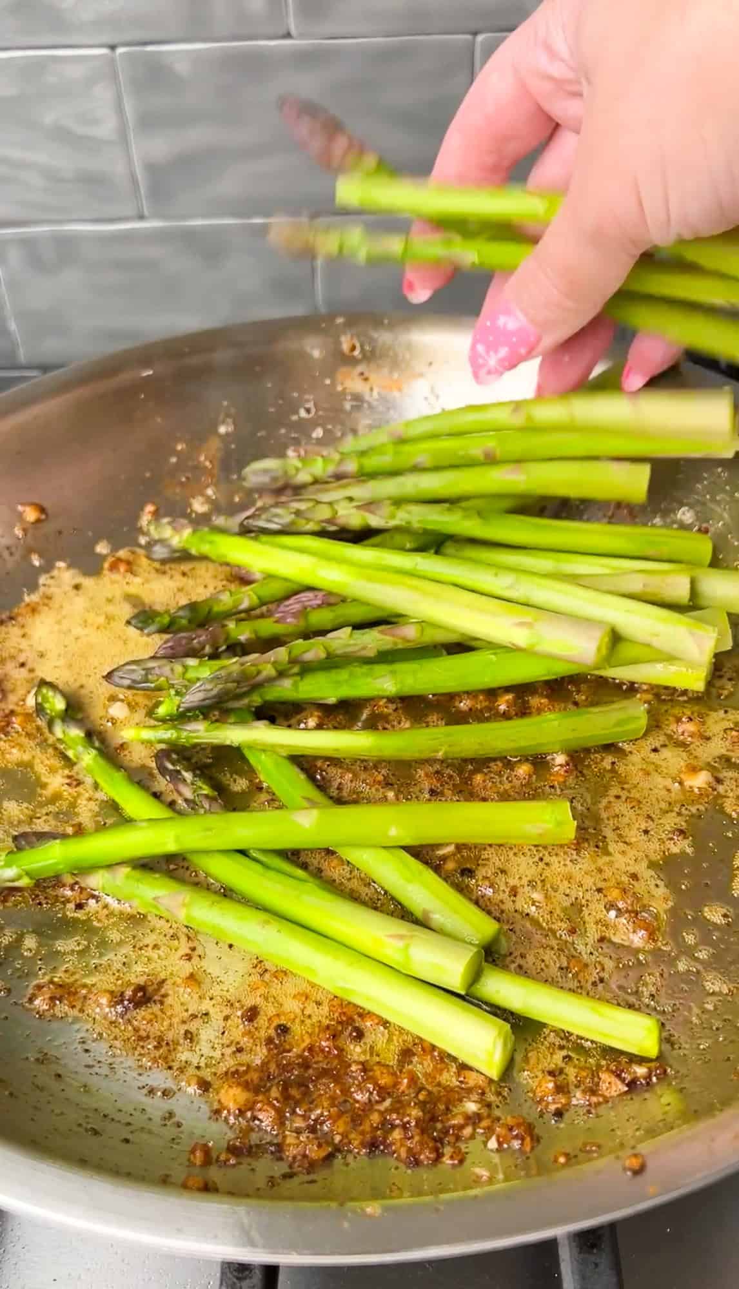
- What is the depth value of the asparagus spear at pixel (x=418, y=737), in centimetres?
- Around 43.4 cm
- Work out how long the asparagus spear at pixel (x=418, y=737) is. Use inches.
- Around 6.3 in
